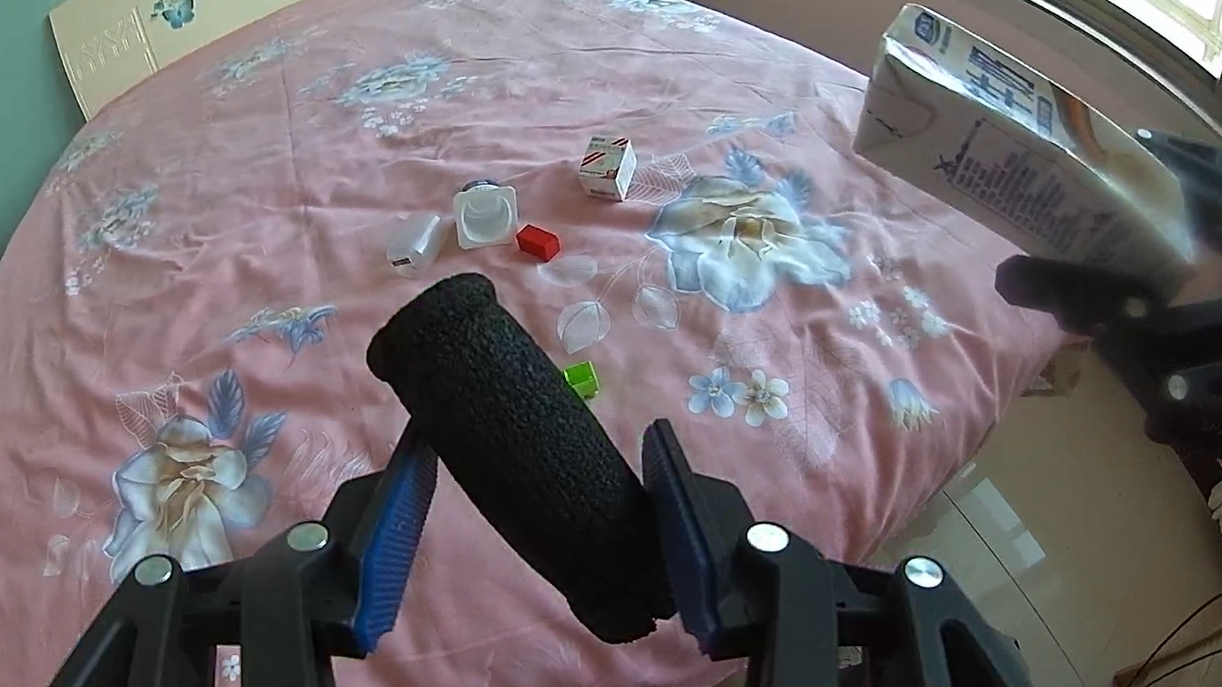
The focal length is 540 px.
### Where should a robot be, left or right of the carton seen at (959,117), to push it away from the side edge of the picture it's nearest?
right

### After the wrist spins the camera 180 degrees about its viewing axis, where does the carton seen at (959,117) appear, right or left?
left

